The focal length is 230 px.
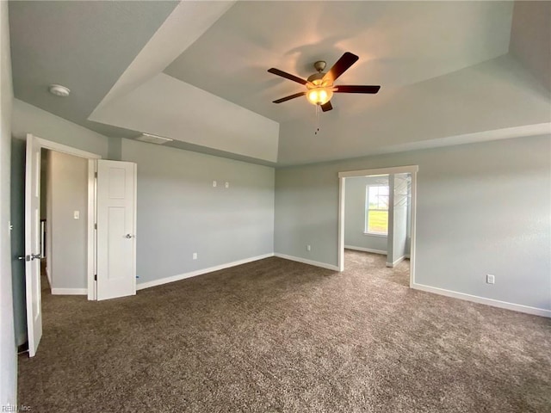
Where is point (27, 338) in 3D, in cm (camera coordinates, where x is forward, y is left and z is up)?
(226, 244, -130)

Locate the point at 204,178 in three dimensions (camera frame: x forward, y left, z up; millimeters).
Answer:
(4676, 1445, 569)

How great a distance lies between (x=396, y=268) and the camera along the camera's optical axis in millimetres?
5289

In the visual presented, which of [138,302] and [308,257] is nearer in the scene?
[138,302]

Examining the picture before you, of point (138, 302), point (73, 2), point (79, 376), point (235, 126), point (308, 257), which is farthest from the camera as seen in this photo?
point (308, 257)

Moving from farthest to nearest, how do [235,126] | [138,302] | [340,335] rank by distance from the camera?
1. [235,126]
2. [138,302]
3. [340,335]

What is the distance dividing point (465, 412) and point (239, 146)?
4.38 meters

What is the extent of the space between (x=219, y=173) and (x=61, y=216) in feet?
8.69

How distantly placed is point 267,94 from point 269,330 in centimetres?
328

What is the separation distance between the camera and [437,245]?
385 centimetres

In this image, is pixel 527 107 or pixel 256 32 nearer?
pixel 256 32

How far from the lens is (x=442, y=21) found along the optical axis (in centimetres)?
207

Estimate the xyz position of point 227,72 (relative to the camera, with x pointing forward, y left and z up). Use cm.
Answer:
(295, 61, 172)

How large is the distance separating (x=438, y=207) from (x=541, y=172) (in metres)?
1.23

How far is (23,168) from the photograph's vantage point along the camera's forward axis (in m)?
2.34

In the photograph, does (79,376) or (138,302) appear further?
(138,302)

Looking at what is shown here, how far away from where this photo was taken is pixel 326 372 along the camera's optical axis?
202 cm

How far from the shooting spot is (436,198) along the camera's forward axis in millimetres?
3842

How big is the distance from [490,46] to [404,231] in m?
4.73

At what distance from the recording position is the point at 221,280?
4270 mm

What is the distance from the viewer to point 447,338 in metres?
2.55

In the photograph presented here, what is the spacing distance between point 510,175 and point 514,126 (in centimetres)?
84

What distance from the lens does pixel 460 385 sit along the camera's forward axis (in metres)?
1.89
